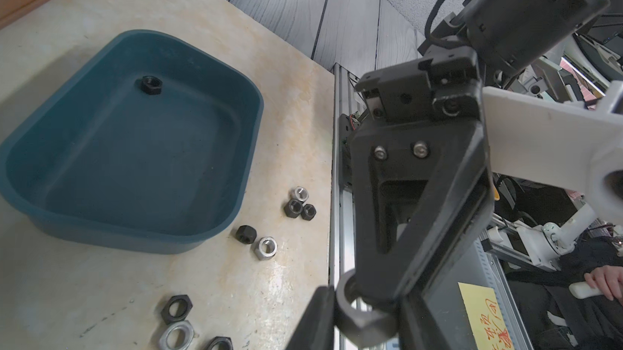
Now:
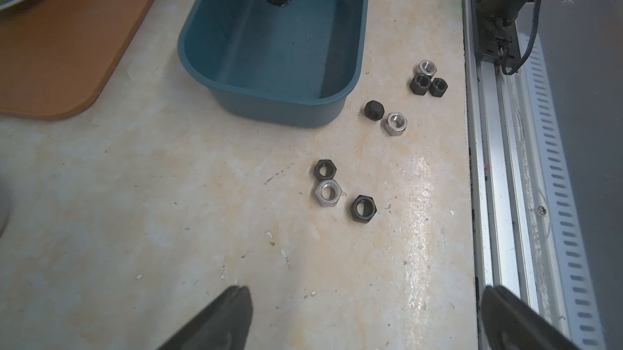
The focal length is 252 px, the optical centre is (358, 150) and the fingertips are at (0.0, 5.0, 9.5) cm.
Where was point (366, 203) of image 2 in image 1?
[222, 345]
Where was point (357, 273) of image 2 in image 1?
out of view
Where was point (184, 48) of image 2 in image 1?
[5, 165]
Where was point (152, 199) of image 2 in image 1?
out of view
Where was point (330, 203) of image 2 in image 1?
out of view
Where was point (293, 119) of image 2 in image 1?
[147, 246]
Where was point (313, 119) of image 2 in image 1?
[174, 247]
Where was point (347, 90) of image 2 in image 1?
[221, 228]
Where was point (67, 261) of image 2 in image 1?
out of view
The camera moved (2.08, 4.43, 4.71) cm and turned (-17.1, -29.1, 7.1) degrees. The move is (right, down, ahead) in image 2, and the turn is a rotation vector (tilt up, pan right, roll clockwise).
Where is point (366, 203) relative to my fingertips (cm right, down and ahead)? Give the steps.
Same point in image 1: (222, 345)
Lens distortion: small, but non-square pixels can throw off triangulation
Estimated depth ≈ 25.5 cm
Right of the camera ≈ 0.8 cm
Down from the camera ≈ 5.0 cm
Offset = (right, down, depth) − fingertips = (0.8, 5.0, 25.5) − (0.0, 5.0, 9.5) = (0.8, 0.0, 16.0) cm
Would the fingertips close on that exact spot? no
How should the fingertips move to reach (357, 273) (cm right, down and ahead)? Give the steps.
Same point in image 1: out of view, so can't triangulate
Estimated depth ≈ 23.3 cm
Right of the camera ≈ -0.1 cm
Down from the camera ≈ 10.6 cm
Offset = (right, down, depth) − fingertips = (-0.1, 10.6, 23.3) − (0.0, 5.0, 9.5) = (-0.1, 5.6, 13.8) cm
Would the fingertips close on that exact spot? no
